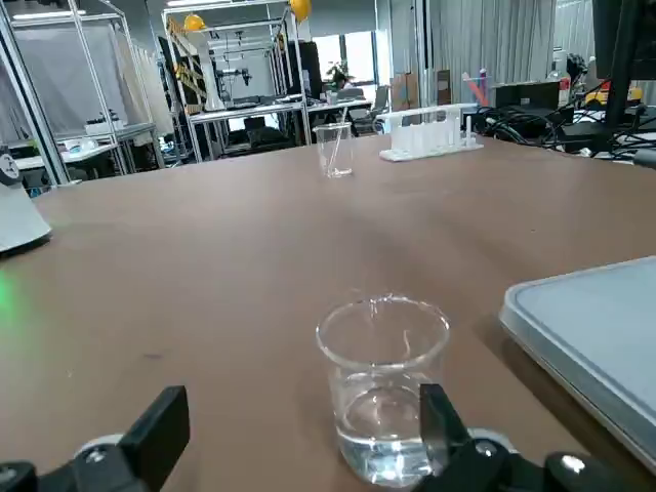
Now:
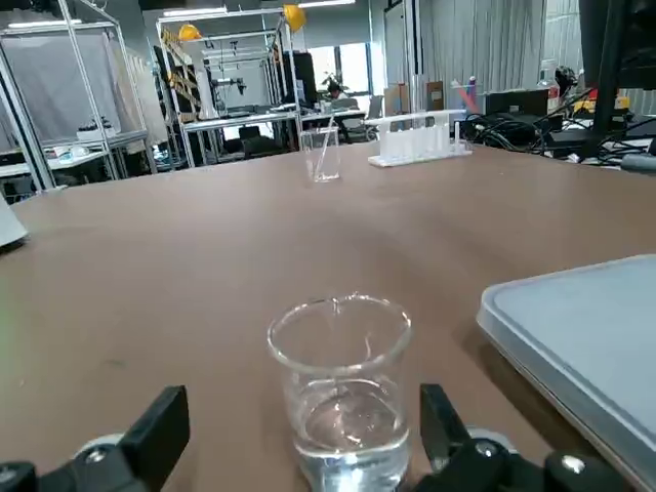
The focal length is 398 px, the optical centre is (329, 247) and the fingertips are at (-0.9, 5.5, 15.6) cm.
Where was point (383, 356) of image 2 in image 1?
[424, 355]
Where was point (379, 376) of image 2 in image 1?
[417, 373]
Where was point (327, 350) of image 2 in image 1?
[367, 347]
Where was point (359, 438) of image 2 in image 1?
[396, 428]
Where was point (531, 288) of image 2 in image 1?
[553, 287]
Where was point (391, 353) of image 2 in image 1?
[430, 352]
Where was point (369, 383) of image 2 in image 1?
[405, 378]
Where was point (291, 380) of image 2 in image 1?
[335, 374]
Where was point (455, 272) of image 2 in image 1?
[473, 269]
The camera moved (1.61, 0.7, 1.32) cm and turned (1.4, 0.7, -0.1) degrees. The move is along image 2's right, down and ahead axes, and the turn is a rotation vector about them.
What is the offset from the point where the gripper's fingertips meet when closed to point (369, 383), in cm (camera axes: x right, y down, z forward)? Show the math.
In image 1: (405, 378)
Lens distortion: small
Corrected for the turn = (405, 378) rotated by (-1.4, -0.7, 0.1) degrees = (400, 389)
Disparity in x = 400 - 369 = 31 px
Pixels from centre = 400 - 329 = 71 px
Depth = (focal length · move right - pixels from centre · move ahead) / disparity = (398 · 1.61 - 71 · 1.32) / 31 = (640.78 - 93.72) / 31 = 547.06 / 31 = 17.6 cm
Right of the camera = (x - centre x) · depth / focal length = (369 - 329) · 17.6 / 398 = 1.8 cm
Down from the camera = (y - centre y) · depth / focal length = (383 - 247) · 17.6 / 398 = 6.0 cm
From the fingertips = (right, down, depth) - fingertips = (1.8, 6.0, 17.6) - (-0.9, 5.5, 15.6) = (2.7, 0.5, 2.0) cm
Is that point where the fingertips would close? no
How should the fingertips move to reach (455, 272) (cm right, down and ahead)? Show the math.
In image 1: (473, 269)
Lens distortion: small
Corrected for the turn = (473, 269) rotated by (-1.4, -0.7, 0.1) degrees = (468, 279)
Disparity in x = 468 - 455 = 13 px
Pixels from centre = 468 - 329 = 139 px
Depth = (focal length · move right - pixels from centre · move ahead) / disparity = (398 · 1.61 - 139 · 1.32) / 13 = (640.78 - 183.48) / 13 = 457.3 / 13 = 35.2 cm
Right of the camera = (x - centre x) · depth / focal length = (455 - 329) · 35.2 / 398 = 11.1 cm
Down from the camera = (y - centre y) · depth / focal length = (272 - 247) · 35.2 / 398 = 2.2 cm
From the fingertips = (right, down, depth) - fingertips = (11.1, 2.2, 35.2) - (-0.9, 5.5, 15.6) = (12.0, -3.3, 19.6) cm
Is that point where the fingertips would close? no
